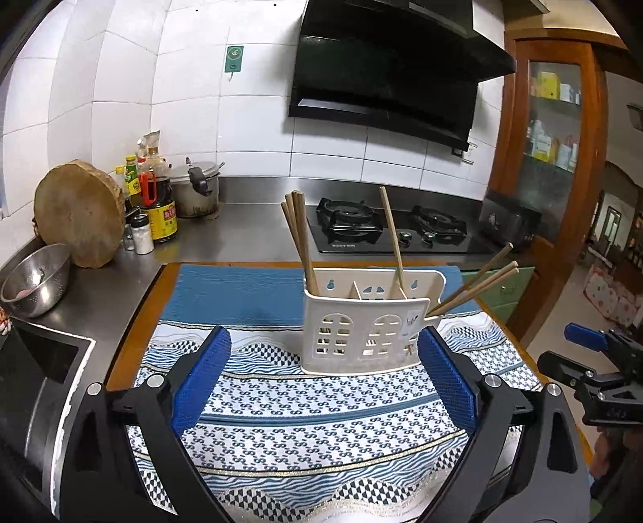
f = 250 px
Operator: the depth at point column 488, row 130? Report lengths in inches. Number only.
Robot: 41.2
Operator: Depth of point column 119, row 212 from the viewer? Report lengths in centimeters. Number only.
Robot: 44.0
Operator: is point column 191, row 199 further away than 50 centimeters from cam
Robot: Yes.
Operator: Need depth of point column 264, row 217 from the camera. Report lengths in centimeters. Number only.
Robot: 90.1
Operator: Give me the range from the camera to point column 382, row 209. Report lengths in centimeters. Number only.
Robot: 113.6
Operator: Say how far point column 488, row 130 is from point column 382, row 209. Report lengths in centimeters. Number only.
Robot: 84.0
